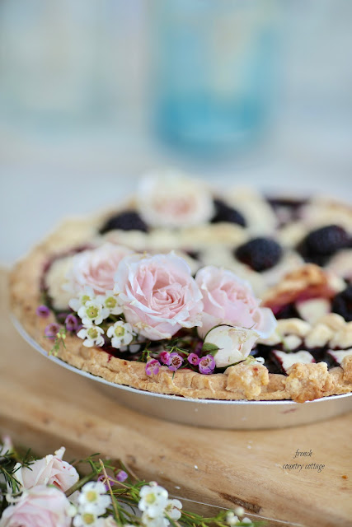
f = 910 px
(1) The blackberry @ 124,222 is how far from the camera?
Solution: 23.0 inches
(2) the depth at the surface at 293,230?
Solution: 23.1 inches
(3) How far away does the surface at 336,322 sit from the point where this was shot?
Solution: 18.8 inches
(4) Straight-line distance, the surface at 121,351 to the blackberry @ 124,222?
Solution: 5.6 inches
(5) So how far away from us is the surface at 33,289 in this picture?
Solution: 20.6 inches
